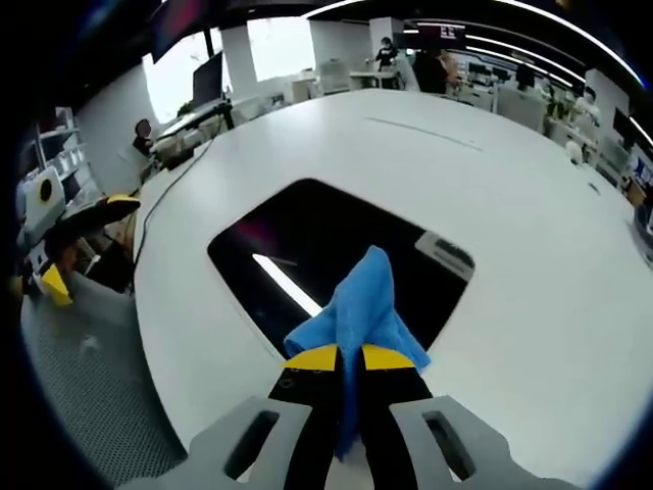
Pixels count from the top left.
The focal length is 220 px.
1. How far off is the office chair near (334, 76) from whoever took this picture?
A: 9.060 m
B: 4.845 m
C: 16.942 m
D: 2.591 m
D
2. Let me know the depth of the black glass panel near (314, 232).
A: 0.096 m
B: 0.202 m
B
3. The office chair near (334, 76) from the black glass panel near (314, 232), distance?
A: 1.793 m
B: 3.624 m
B
